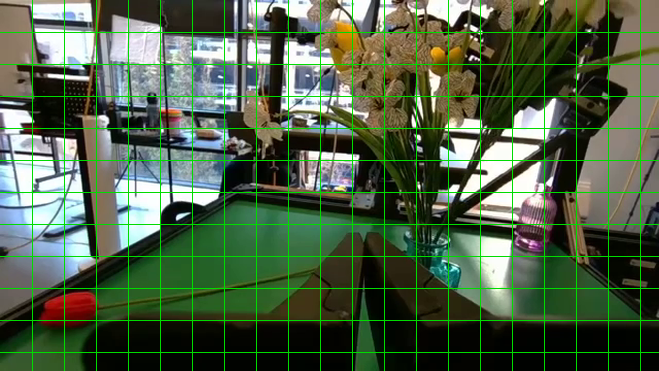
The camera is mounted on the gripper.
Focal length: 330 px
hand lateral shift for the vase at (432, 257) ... Right by 0.086 m.
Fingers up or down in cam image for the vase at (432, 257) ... Down.
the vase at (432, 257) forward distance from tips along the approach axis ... 0.184 m.
